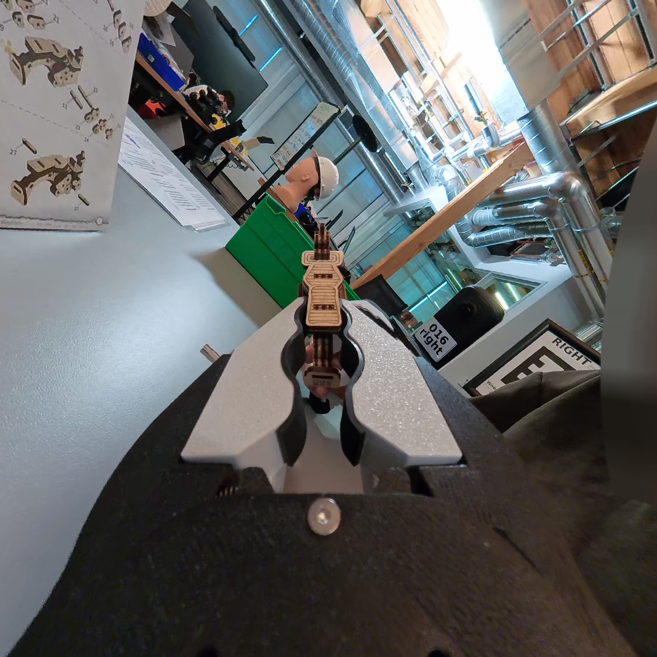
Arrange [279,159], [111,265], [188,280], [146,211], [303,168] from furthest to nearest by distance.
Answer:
[303,168], [279,159], [146,211], [188,280], [111,265]

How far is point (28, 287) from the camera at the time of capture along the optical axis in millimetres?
129

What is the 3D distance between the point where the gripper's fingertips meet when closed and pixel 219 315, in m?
0.151

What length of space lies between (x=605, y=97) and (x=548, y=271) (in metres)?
1.522

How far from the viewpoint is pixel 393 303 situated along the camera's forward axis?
8.346 ft

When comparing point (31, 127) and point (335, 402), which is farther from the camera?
point (335, 402)

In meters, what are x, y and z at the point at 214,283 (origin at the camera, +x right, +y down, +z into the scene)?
(-0.126, -0.050, 0.305)

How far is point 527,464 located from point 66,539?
0.368 m

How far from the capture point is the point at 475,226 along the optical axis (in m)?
3.998

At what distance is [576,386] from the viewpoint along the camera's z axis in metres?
0.316

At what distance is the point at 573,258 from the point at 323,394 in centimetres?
318.5

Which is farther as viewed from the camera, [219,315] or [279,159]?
[279,159]

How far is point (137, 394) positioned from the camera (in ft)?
0.454

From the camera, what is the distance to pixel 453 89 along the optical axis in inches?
138.57

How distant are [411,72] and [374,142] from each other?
2.114 meters

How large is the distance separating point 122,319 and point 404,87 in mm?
5106

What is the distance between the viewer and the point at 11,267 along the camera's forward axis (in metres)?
0.129

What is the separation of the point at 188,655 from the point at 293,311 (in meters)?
0.096

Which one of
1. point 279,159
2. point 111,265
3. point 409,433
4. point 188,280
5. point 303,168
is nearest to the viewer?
point 409,433

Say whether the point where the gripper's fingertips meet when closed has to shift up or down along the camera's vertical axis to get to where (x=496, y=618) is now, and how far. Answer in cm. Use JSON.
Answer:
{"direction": "down", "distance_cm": 5.6}

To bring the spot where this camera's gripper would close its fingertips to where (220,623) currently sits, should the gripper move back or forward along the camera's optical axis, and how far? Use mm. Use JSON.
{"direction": "back", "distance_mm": 114}

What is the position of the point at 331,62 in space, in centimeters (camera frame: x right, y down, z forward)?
(4.1, -420.2, 435.9)

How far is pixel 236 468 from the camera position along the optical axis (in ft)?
0.205

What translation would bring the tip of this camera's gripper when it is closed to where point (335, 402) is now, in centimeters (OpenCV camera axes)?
(0.8, 9.5, 14.6)

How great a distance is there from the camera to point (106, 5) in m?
0.146

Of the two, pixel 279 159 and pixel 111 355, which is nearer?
pixel 111 355

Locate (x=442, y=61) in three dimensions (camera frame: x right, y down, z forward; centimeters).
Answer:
(127.9, -299.4, 309.0)
